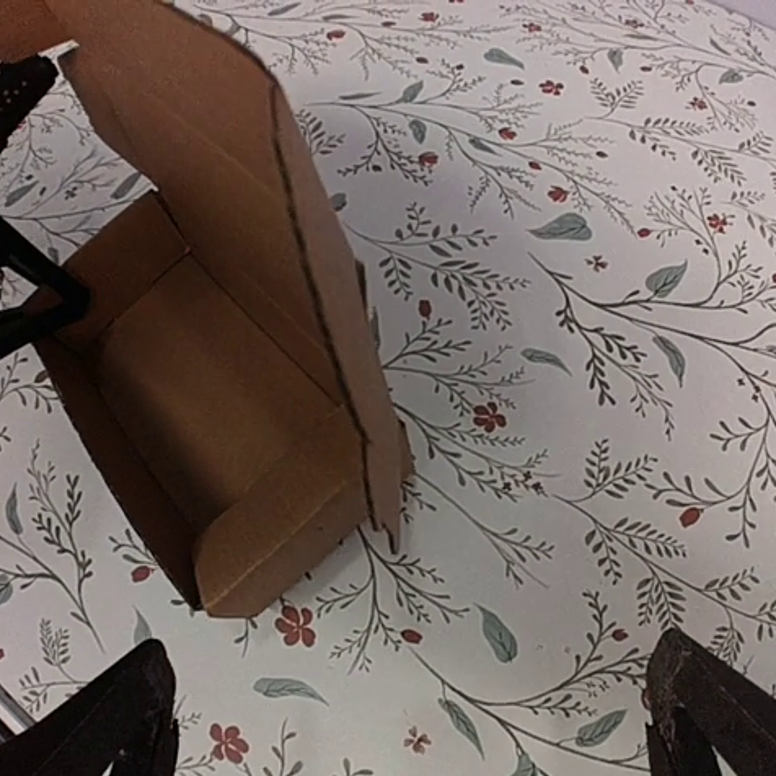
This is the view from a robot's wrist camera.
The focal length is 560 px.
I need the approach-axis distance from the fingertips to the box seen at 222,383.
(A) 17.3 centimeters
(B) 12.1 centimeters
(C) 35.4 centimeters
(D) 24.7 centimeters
A
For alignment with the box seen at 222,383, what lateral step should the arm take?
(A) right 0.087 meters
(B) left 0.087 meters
B
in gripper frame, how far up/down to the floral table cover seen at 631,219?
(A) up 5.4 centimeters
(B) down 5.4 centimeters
A
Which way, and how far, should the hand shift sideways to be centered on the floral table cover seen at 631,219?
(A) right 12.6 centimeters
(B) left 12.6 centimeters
A
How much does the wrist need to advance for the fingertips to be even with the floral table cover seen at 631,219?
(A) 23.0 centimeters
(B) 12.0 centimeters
A
